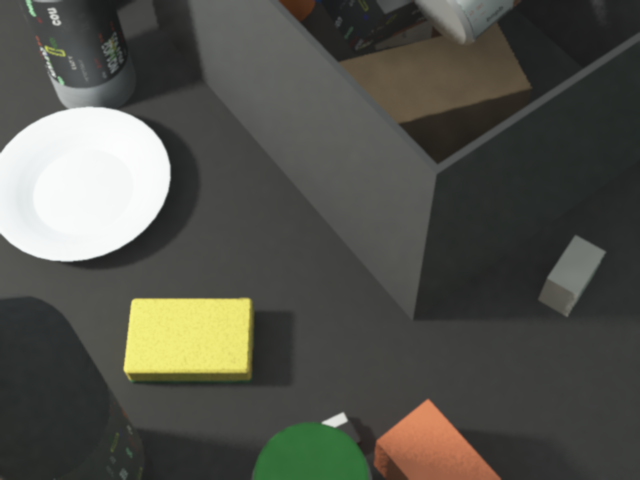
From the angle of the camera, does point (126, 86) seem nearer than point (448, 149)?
No

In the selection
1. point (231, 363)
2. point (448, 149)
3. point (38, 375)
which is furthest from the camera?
point (448, 149)

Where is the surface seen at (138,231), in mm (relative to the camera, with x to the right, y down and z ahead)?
(-154, -7, 791)

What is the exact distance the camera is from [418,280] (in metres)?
0.706

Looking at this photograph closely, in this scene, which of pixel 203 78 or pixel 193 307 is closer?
pixel 193 307

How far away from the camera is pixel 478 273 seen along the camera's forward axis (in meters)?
0.787

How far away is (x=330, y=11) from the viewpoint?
2.566 ft

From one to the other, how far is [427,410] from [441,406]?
6.6 centimetres

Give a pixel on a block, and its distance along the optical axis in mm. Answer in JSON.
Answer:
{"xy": [571, 275], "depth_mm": 742}

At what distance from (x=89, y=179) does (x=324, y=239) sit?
22.0cm

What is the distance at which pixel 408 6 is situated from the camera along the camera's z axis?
74.2 centimetres

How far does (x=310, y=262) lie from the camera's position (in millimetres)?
797

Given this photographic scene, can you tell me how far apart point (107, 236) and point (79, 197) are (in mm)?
55

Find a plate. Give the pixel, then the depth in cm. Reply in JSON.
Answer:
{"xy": [81, 183], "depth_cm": 83.6}

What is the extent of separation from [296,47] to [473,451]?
309 millimetres

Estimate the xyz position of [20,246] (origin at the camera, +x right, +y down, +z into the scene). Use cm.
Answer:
(-25.2, 0.5, 78.7)

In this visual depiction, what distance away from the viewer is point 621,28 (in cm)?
81.5

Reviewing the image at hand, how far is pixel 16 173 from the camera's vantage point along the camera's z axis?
2.731 ft

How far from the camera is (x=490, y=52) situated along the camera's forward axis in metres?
0.775
